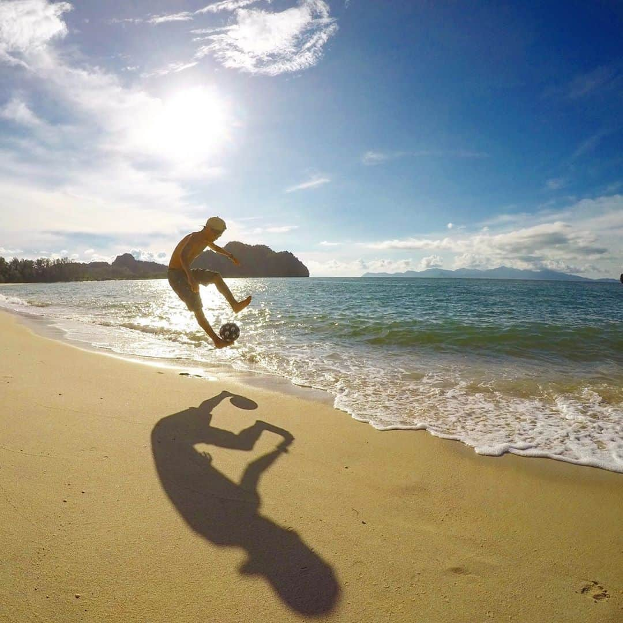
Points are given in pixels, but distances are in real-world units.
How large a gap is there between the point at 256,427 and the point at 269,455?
863 millimetres

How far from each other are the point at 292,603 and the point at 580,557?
2.09m

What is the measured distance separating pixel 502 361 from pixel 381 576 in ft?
30.4

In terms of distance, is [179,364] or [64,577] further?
[179,364]

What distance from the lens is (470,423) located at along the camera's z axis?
18.3 ft

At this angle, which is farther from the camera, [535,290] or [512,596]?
[535,290]

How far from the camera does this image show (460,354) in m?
11.2

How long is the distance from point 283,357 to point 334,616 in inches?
319

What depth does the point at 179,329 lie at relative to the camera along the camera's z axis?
15633 millimetres

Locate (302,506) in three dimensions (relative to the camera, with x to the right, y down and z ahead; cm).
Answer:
(-7, 160, 315)

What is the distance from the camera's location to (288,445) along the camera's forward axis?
4.44 metres

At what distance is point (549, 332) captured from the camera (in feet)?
50.0

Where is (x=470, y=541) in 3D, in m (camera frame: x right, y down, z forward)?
(1.17, 1.69, 2.83)

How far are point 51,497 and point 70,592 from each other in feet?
3.59

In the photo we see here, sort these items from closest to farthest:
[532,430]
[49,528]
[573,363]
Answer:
[49,528] → [532,430] → [573,363]

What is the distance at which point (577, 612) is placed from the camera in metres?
2.24

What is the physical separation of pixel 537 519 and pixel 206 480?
2849mm

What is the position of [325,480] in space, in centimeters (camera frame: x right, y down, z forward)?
(13, 160, 363)

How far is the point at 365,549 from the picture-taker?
2.65 meters

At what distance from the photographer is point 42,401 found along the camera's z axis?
509 cm

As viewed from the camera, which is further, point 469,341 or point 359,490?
point 469,341

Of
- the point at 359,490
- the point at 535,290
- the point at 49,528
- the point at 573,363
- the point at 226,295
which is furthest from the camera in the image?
the point at 535,290

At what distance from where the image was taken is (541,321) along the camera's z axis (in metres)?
19.3
